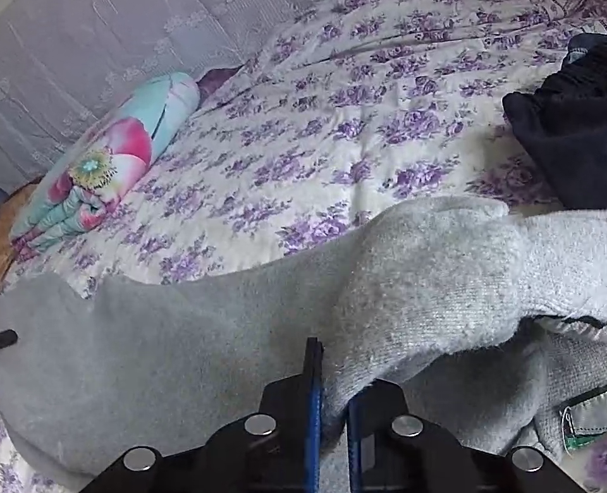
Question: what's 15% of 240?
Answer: 15% of 240 is 36.

Question: What depth does the camera see the purple-flowered bedspread at column 331, row 125 at? [centimetres]
Answer: 48.0 centimeters

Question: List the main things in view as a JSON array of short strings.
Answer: ["grey fleecy garment", "dark garment", "rolled floral bedding", "floral bed cover", "gripper jaws"]

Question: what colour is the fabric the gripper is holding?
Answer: light grey

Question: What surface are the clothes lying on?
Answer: They're on a bed with a floral-patterned cover.

